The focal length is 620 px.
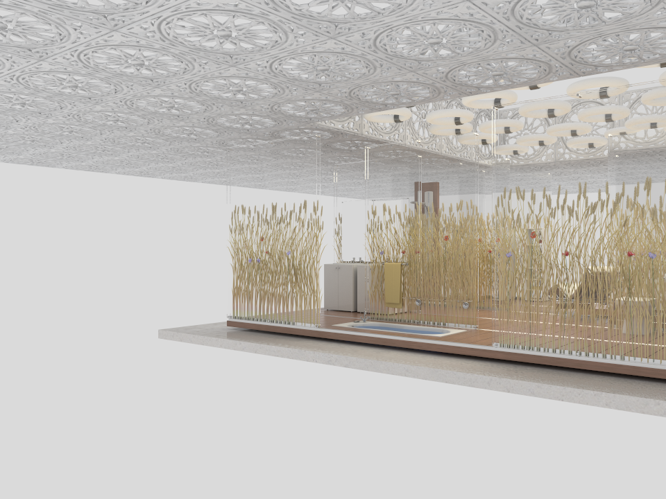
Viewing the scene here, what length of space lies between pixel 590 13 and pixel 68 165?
437 inches

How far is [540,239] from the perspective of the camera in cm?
632

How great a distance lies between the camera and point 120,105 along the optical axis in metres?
7.39

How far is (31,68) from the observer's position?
5848mm

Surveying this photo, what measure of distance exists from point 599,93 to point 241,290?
18.0 ft

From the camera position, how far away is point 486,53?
17.8 ft

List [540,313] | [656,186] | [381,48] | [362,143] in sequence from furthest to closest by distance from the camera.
[362,143]
[540,313]
[656,186]
[381,48]

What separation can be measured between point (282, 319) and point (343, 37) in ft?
15.1

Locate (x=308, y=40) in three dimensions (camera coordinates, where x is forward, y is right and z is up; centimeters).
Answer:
(509, -20, 173)

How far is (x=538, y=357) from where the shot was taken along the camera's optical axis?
20.8 ft

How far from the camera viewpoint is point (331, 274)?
1055 cm

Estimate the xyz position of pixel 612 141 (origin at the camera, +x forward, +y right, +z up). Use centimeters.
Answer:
(587, 267, 103)

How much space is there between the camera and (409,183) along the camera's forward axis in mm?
8765

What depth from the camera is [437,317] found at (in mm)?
8485

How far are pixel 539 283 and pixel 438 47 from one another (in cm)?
263

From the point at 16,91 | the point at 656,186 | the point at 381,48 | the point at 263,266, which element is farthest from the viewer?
the point at 263,266

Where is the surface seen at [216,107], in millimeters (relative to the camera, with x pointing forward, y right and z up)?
(7509, -1420, 1733)

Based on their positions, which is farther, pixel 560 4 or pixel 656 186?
pixel 656 186

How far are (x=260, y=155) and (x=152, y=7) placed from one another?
4530mm

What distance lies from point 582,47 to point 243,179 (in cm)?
521

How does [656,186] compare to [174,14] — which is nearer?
[174,14]

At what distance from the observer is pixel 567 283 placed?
20.2 feet
